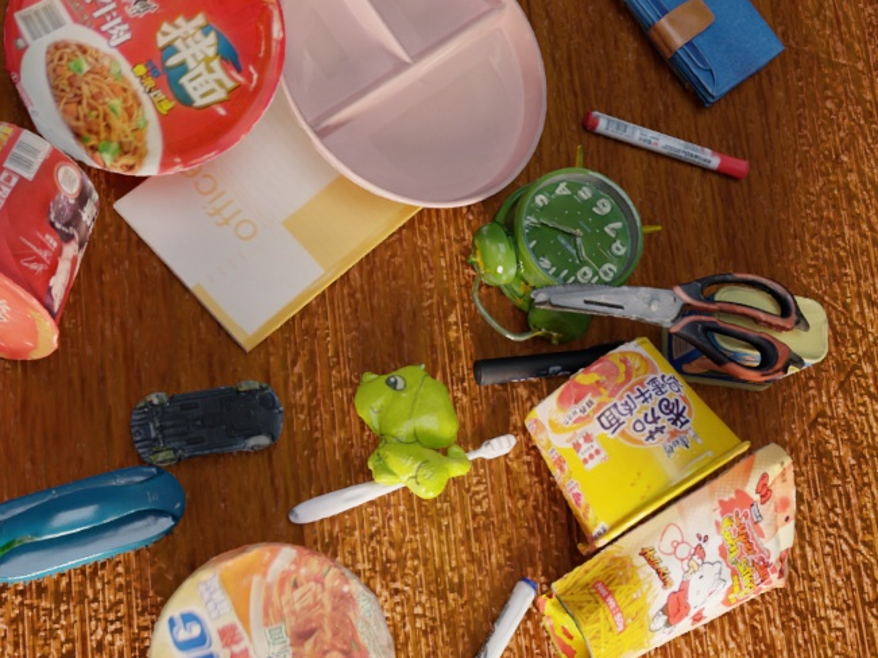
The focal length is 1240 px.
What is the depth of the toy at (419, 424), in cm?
89.5
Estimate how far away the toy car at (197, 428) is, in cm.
86.2
